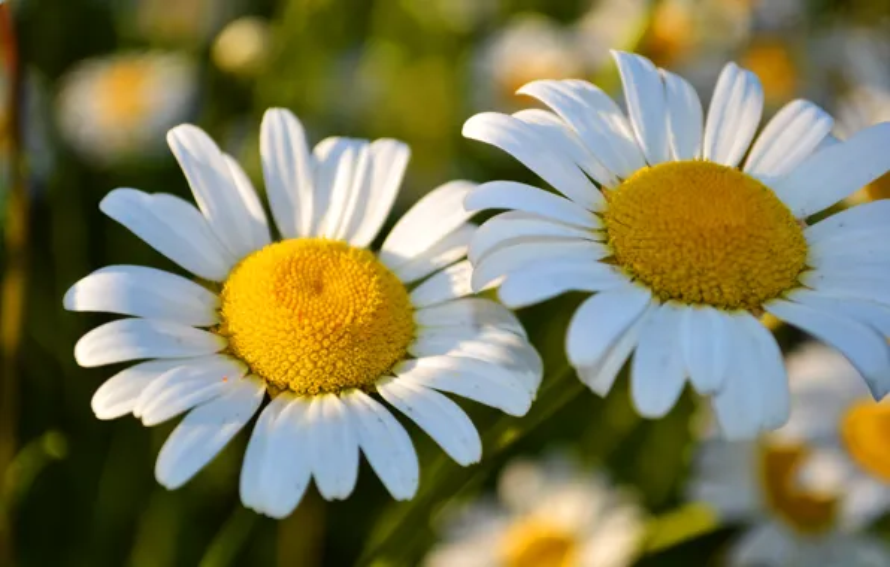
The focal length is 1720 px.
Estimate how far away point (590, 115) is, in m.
0.175
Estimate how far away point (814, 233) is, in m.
0.174
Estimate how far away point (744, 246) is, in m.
0.165
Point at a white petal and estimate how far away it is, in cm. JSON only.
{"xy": [144, 296], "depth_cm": 16.3}
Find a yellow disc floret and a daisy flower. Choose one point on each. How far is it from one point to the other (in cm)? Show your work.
Yellow disc floret: at (705, 235), depth: about 16.5 cm
Daisy flower: at (302, 320), depth: about 16.4 cm
Offset in the image plane: about 3.9 cm
Depth offset = 16.5 - 16.4 = 0.1 cm
Total distance = sqrt(offset in the image plane^2 + depth offset^2) = sqrt(3.9^2 + 0.1^2) = 3.9 cm
